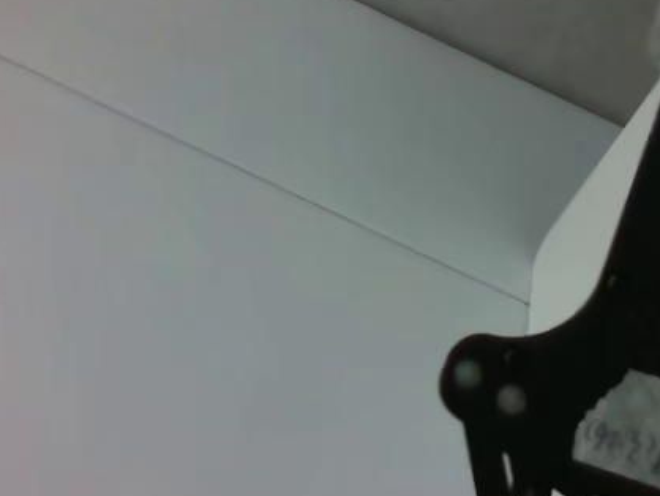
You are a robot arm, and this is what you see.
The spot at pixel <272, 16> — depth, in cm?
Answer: About 95.4 cm.
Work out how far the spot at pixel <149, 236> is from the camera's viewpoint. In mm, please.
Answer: About 647 mm.
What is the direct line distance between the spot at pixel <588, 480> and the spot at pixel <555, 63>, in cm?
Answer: About 94.9 cm.
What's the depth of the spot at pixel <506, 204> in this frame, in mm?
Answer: About 908 mm.
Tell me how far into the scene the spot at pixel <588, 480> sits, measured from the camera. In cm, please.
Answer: About 19.8 cm.
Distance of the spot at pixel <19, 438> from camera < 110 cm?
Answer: Yes.
